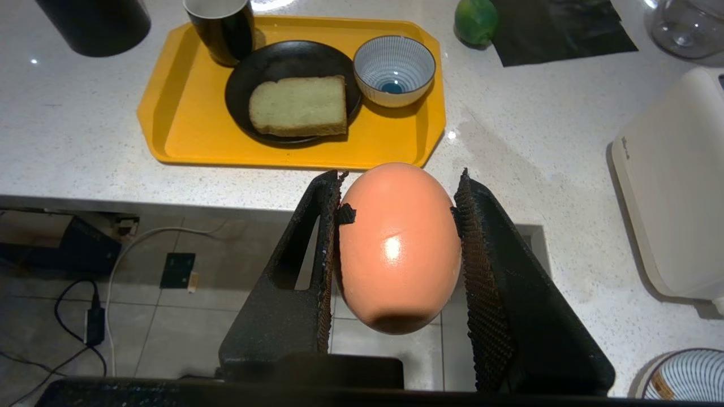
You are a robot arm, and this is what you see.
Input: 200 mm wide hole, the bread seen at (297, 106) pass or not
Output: Yes
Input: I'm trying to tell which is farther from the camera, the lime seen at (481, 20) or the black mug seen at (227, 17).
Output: the lime
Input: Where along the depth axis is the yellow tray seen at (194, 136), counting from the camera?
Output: I'd say 52.2 cm.
